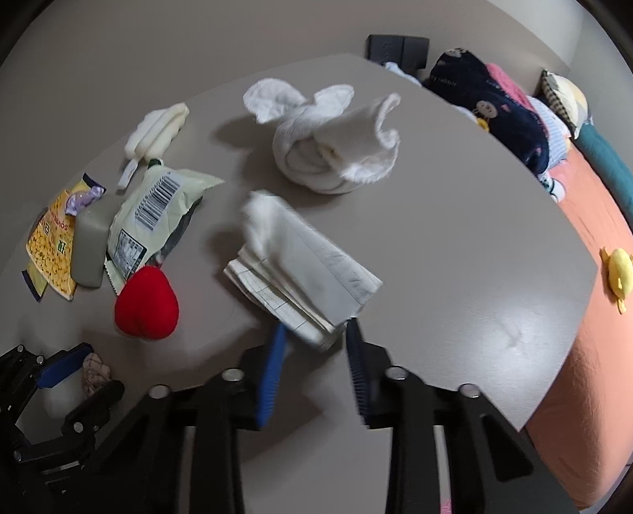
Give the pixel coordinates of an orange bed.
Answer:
(589, 317)

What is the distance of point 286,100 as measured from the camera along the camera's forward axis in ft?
0.581

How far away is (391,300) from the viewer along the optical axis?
5.41 inches

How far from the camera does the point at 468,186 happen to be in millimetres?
177

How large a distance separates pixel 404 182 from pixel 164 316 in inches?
7.35

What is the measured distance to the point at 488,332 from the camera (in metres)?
0.125

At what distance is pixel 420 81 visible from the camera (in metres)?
0.432

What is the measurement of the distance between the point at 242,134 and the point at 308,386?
0.717ft

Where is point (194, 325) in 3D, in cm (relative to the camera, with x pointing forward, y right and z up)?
(13.2, -7.4, -4.1)

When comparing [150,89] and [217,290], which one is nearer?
[217,290]

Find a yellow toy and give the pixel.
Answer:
(619,272)

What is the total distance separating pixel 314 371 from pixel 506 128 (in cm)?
47.1

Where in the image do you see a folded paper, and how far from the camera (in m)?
(306, 269), 0.122 m

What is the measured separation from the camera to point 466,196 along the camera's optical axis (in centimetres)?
17.2

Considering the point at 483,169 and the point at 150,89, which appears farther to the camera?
the point at 150,89

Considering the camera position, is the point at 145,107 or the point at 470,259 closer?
the point at 470,259

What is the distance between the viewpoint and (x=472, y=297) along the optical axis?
0.136 metres

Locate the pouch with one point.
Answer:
(96, 368)

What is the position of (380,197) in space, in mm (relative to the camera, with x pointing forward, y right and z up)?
(170, 46, 43)

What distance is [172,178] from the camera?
0.457ft
